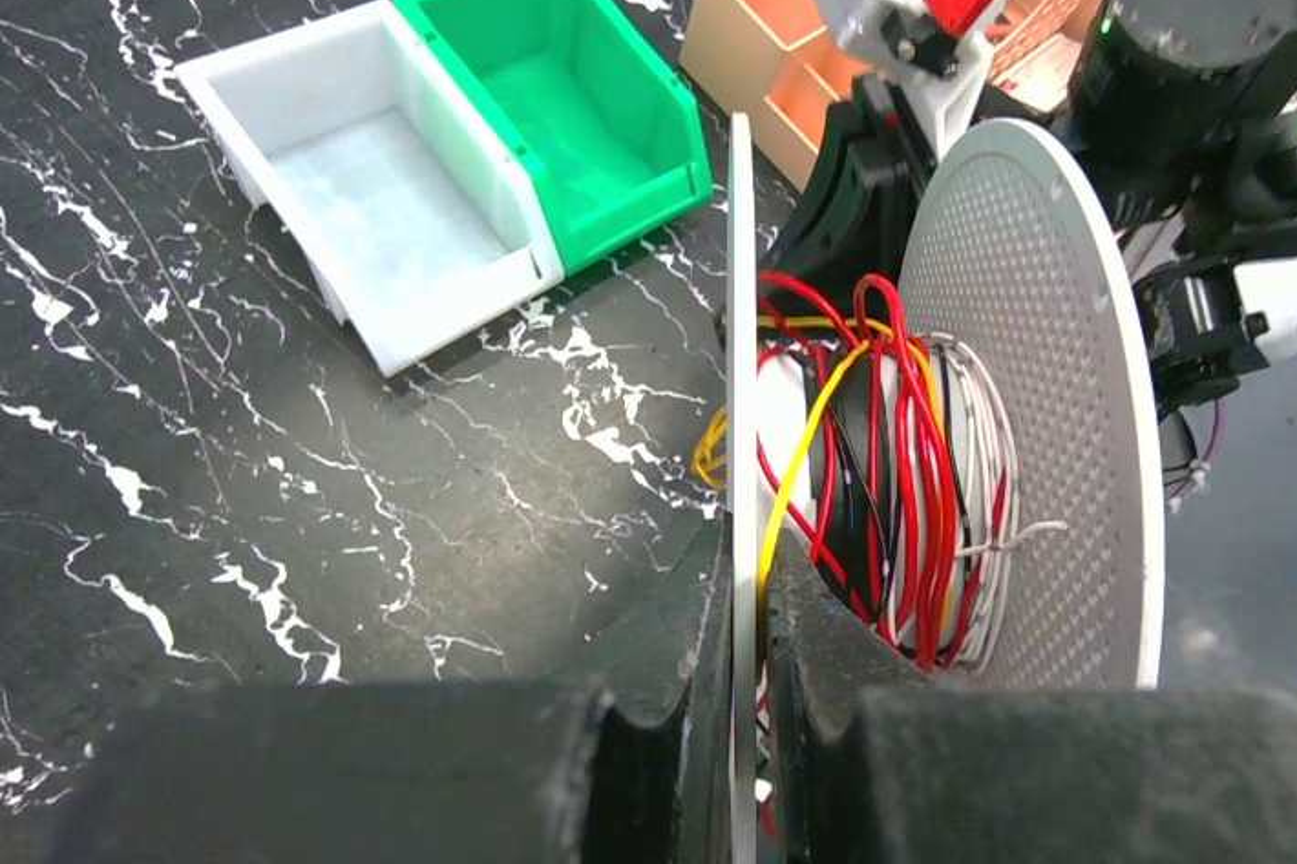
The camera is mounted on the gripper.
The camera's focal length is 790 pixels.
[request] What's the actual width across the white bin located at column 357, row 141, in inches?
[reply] 4.8
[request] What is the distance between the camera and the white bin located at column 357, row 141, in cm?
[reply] 49.9
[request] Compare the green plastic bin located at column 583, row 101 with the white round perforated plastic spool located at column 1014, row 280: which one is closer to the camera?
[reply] white round perforated plastic spool
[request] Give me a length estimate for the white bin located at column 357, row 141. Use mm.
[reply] 186
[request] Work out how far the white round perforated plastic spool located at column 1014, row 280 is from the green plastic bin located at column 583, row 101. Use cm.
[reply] 47.3
